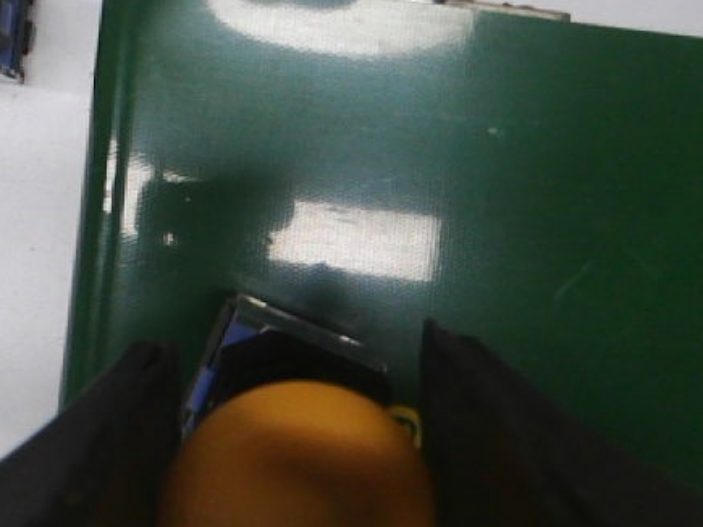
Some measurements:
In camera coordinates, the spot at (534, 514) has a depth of 3.4in.
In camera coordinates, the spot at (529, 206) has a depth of 7.6in.
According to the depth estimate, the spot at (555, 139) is 7.6in from the camera.
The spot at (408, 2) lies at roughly 7.3in from the camera.
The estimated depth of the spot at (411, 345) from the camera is 7.6in.
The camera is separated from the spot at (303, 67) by 7.2in.
